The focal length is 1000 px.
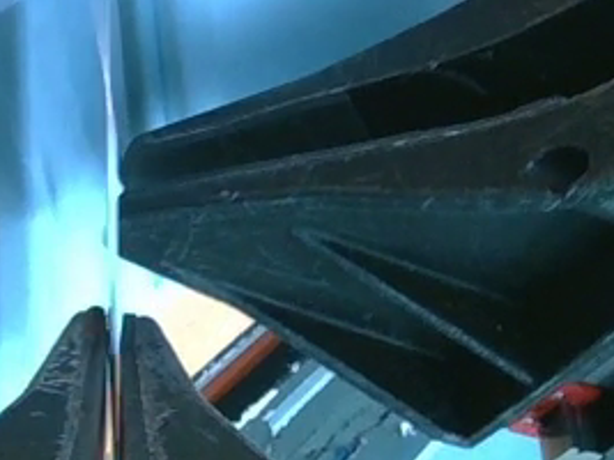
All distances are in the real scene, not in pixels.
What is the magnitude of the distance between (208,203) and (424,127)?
0.139ft

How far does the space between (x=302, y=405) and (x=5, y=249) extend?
0.172m

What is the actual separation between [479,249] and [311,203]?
0.097ft

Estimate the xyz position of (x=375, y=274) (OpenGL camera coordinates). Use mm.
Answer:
(11, -8, -178)

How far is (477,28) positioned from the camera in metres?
0.179

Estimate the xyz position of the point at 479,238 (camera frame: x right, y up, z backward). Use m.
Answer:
(0.027, -0.001, -0.172)

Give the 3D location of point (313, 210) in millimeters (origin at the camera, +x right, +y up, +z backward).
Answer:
(1, 3, -171)

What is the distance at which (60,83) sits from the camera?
0.176m

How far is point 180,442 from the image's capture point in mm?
94

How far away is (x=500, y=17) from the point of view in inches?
7.00

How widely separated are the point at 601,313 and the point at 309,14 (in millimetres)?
76

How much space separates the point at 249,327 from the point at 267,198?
0.122 metres

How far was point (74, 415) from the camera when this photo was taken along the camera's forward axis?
3.86 inches

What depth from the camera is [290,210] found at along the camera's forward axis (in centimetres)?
17.1

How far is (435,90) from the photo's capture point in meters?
0.181

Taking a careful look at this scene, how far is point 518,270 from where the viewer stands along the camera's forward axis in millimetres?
178

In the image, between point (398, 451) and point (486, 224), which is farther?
point (398, 451)

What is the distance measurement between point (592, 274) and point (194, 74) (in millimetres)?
82

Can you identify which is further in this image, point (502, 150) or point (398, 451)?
point (398, 451)

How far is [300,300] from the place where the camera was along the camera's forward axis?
191mm
